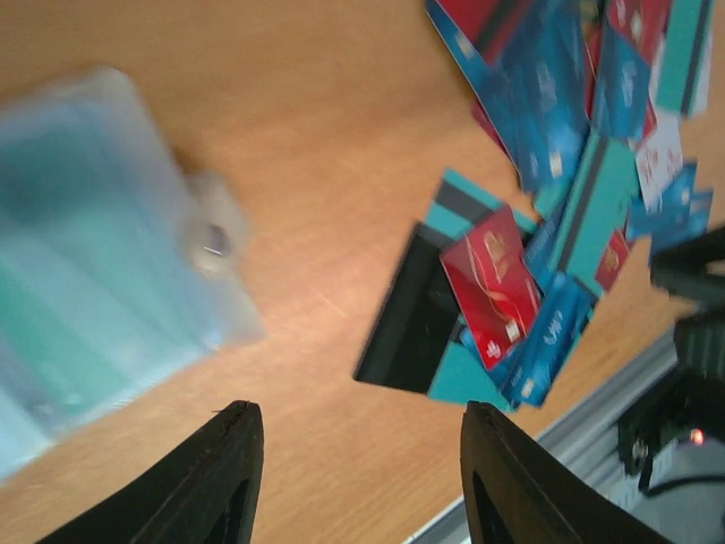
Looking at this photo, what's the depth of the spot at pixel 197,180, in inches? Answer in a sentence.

The camera sees the spot at pixel 197,180 at a depth of 6.4 in.

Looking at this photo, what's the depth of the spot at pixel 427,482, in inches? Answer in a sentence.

The camera sees the spot at pixel 427,482 at a depth of 10.6 in.

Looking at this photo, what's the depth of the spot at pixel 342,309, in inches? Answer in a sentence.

The camera sees the spot at pixel 342,309 at a depth of 8.2 in.

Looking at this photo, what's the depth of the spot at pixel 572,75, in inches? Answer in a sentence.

The camera sees the spot at pixel 572,75 at a depth of 9.5 in.

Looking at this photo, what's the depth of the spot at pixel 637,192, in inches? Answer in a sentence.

The camera sees the spot at pixel 637,192 at a depth of 11.9 in.

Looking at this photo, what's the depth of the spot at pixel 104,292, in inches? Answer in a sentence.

The camera sees the spot at pixel 104,292 at a depth of 5.8 in.

